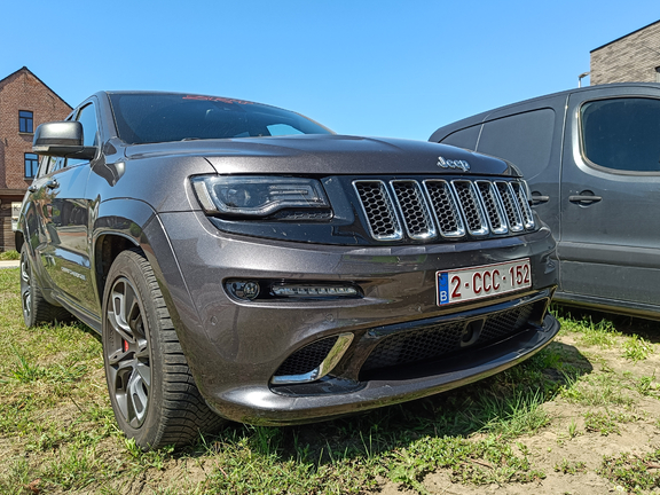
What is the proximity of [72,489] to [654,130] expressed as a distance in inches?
144

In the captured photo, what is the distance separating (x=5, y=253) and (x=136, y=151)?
1996 cm

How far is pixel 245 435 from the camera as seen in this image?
2051 millimetres

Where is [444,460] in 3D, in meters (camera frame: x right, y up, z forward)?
(0.40, -0.74, 1.85)

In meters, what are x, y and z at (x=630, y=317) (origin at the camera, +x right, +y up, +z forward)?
(2.25, -0.53, 3.93)

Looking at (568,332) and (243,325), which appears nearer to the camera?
(243,325)

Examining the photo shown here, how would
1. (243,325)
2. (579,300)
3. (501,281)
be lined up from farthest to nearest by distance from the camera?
1. (579,300)
2. (501,281)
3. (243,325)

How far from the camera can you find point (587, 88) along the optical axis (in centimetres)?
378

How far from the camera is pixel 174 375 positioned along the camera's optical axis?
5.84 feet

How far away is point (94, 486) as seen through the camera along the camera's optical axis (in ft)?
5.93

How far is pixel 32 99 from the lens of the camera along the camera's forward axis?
30894mm

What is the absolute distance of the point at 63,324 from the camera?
4.15m

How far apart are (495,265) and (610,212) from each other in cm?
184

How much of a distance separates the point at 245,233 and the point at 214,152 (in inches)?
13.7

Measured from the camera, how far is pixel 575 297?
3509 mm

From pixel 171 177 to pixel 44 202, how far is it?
85.8 inches

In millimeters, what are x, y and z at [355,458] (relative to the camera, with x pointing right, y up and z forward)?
(92, -755, 1888)

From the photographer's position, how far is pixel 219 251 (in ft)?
5.36

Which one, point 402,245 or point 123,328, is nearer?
point 402,245

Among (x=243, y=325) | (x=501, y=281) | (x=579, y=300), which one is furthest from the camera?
(x=579, y=300)

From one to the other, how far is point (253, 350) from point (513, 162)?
3145 mm

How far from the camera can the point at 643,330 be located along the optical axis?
11.9 feet
